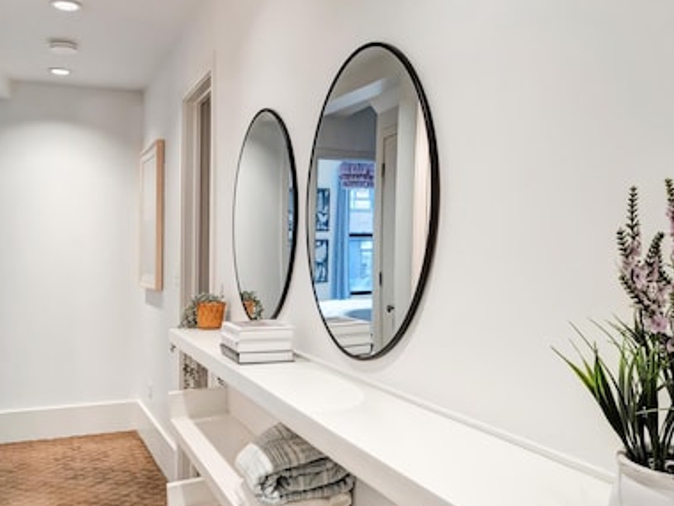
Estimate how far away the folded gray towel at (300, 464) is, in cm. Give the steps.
Edges: (266, 429), (351, 491)
True span ≈ 26.7 cm
Span in the image = √((351 - 266)² + (491 - 429)²) = 105 px
Focal length ≈ 700 px
Depth = focal length · true span / span in the image = 700 · 26.7 / 105 = 178.0 cm
